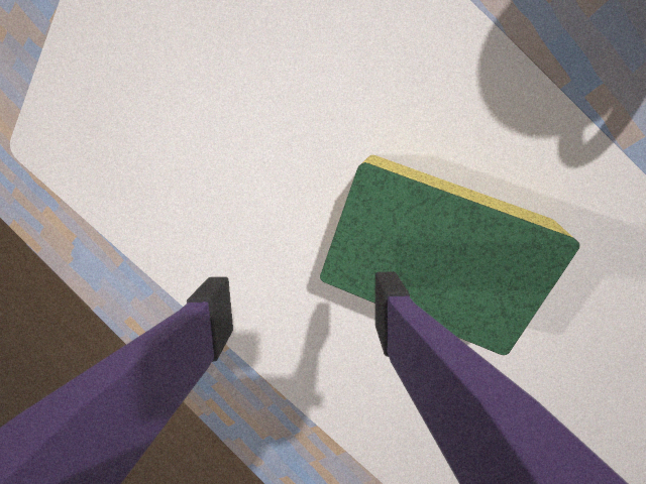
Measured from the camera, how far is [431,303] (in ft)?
0.665

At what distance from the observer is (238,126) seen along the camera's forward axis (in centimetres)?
23.6

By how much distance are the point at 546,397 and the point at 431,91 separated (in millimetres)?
214

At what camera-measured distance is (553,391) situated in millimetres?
244

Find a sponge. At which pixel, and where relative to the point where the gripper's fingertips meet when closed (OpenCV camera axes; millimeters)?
[448,251], offset (73, -19, 41)

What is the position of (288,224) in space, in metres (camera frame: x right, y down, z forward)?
(-0.024, -0.012, 0.251)

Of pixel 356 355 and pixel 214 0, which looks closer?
pixel 214 0

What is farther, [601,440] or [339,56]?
[601,440]

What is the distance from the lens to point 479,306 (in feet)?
0.643

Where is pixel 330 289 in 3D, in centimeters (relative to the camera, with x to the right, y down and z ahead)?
(0.5, 3.4, 26.1)

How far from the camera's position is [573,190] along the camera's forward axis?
0.657 feet

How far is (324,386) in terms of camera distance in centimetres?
29.2

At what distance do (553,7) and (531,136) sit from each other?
0.060 meters

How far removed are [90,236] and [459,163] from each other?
28.7cm

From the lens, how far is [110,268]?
30.8 centimetres

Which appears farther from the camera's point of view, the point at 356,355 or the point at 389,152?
the point at 356,355

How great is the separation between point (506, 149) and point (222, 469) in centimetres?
160.7

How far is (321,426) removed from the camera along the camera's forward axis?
30.8 cm
